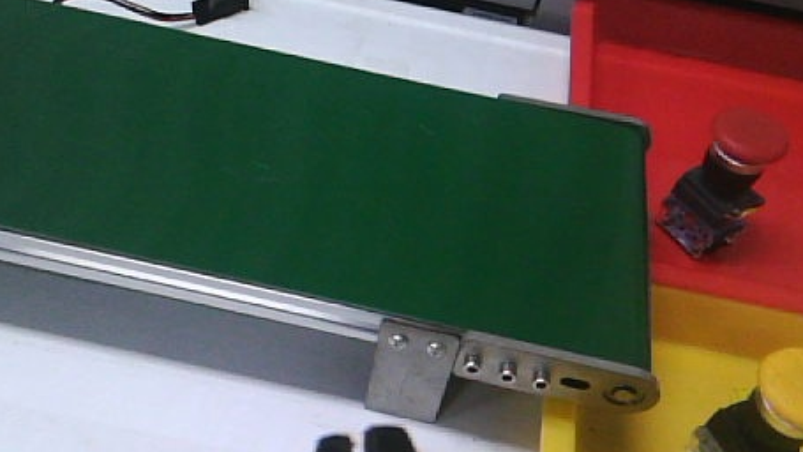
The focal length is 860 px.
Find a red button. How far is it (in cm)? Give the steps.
Location: (750, 136)
Opposite edges: (713, 136), (787, 136)
Apparent size = 787 - 713 = 74 px
Real size ≈ 3.5 cm
Distance from the camera = focal length × real size / apparent size = 860 × 3.5 / 74 = 40.7 cm
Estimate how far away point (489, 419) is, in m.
0.40
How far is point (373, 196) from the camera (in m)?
0.39
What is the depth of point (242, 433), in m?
0.39
